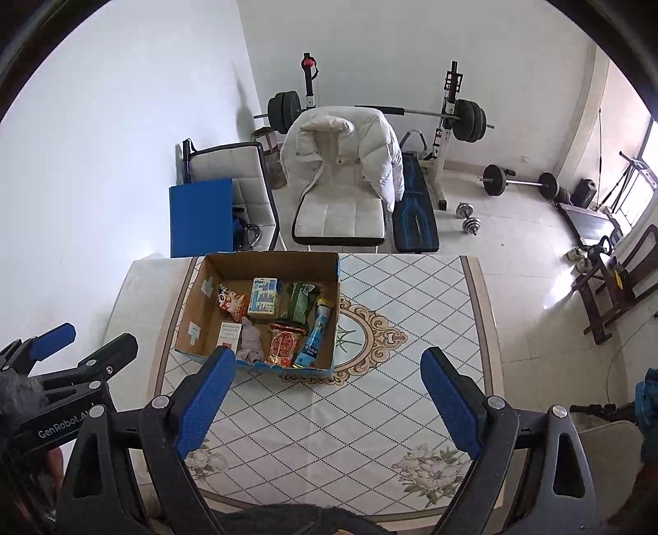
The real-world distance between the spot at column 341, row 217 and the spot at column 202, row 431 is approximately 114.9 cm.
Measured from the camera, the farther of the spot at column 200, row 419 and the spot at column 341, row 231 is the spot at column 341, row 231.
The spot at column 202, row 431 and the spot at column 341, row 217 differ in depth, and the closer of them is the spot at column 202, row 431.
